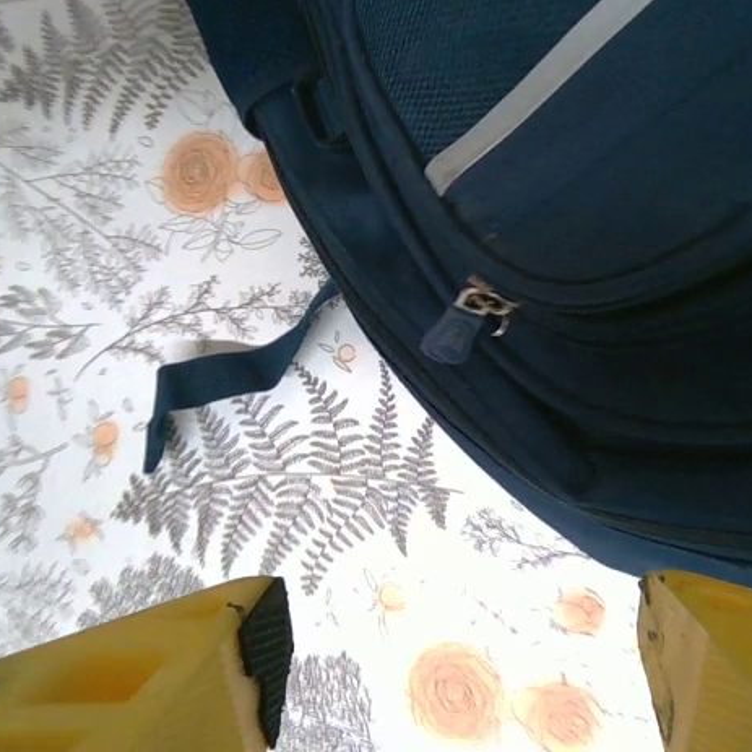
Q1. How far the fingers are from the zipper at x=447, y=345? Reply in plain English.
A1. Distance from the fingertips to the zipper at x=447, y=345: 86 millimetres.

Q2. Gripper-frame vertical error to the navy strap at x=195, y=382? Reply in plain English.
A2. The TCP, moving up or down in the tool frame to center on the navy strap at x=195, y=382, needs to go 45 millimetres down.

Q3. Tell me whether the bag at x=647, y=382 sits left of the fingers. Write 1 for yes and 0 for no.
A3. 0

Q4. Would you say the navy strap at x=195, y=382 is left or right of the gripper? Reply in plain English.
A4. Relative to my fingers, the navy strap at x=195, y=382 is on my left.

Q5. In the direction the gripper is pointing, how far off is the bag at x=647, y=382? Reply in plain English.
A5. For the fingertips to be even with the bag at x=647, y=382, the arm must advance 66 millimetres.

